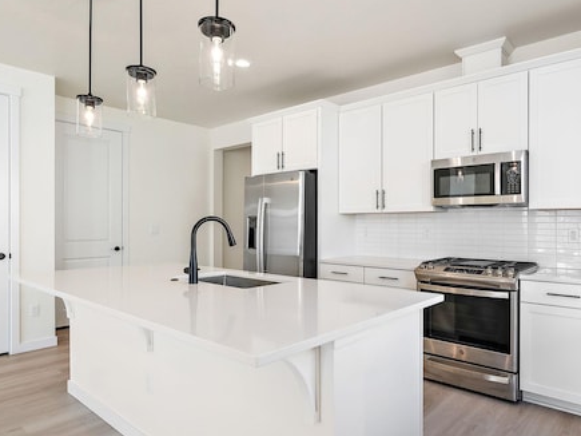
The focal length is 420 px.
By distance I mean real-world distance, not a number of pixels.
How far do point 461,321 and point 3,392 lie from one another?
3.33m

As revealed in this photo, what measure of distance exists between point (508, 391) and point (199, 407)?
6.64ft

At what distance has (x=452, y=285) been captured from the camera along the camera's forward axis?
293 cm

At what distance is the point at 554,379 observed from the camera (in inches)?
98.0

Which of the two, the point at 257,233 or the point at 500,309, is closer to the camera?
the point at 500,309

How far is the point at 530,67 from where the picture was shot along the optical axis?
111 inches

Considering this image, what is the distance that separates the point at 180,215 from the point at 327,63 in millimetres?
3173

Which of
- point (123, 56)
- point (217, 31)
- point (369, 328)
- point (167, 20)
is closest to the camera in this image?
point (369, 328)

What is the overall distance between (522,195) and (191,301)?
2355mm

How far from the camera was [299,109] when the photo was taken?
4135 millimetres

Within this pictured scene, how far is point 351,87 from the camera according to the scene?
4.29 m

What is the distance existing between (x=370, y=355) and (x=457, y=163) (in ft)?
6.94

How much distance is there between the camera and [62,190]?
4864mm

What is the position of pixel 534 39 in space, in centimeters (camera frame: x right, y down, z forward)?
(186, -135, 307)

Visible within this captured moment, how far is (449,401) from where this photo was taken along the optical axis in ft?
8.93

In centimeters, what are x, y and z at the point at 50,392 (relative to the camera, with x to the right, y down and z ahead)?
(-171, 125, 310)

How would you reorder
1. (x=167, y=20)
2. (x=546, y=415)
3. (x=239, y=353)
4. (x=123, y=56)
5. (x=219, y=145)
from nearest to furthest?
(x=239, y=353) < (x=546, y=415) < (x=167, y=20) < (x=123, y=56) < (x=219, y=145)

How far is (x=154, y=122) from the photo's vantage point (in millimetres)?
5638

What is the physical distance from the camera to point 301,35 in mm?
3171

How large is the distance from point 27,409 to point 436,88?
374 centimetres

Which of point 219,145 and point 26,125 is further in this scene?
point 219,145

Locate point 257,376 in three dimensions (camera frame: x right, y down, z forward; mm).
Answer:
(-127, 622, 1634)

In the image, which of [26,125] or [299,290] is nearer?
[299,290]
